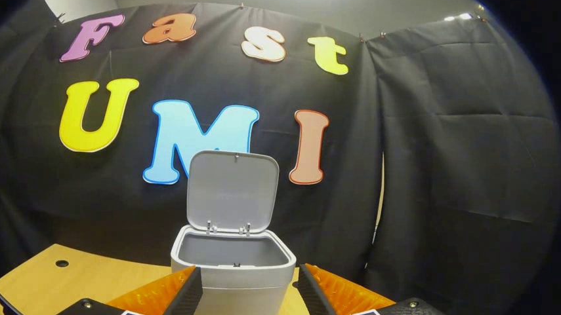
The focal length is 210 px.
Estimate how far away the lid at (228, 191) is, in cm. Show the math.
Actual size ≈ 19.9 cm
Edge pixels: (188, 188), (275, 195)
Apparent size = sqrt((275 - 188)^2 + (195 - 188)^2) = 87 px
Distance = focal length * actual size / apparent size = 210 * 19.9 / 87 = 48.0 cm
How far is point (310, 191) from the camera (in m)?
0.801
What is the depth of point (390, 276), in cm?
66.2
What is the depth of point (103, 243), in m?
0.618
